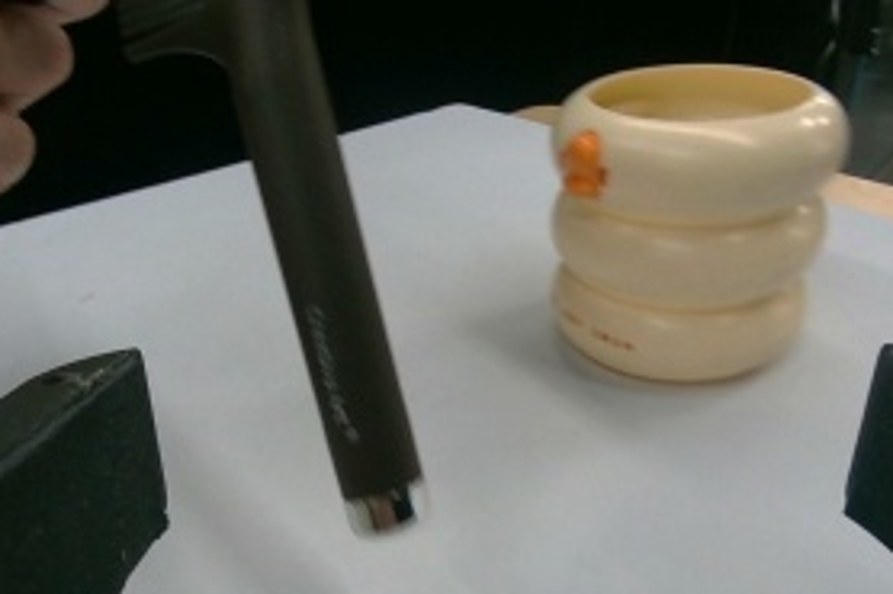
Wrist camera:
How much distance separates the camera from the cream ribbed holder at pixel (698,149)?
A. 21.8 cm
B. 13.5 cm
A.

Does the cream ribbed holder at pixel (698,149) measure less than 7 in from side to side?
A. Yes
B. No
A.

